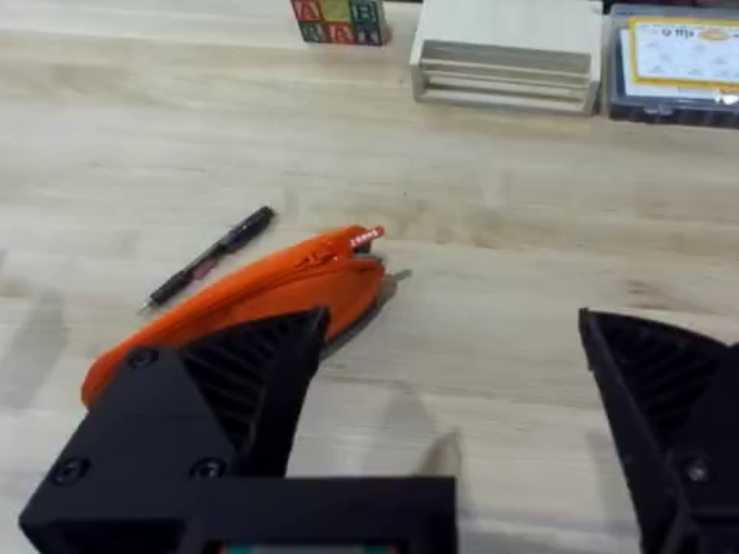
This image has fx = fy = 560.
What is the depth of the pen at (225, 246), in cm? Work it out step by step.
Physical size ≈ 14.4 cm
Edges: (139, 313), (272, 210)
Apparent size = √((272 - 139)² + (313 - 210)²) = 168 px
Distance from the camera = focal length × physical size / apparent size = 560 × 14.4 / 168 = 48.0 cm
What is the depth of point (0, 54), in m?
0.629
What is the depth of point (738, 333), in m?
0.474
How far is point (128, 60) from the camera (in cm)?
62.4
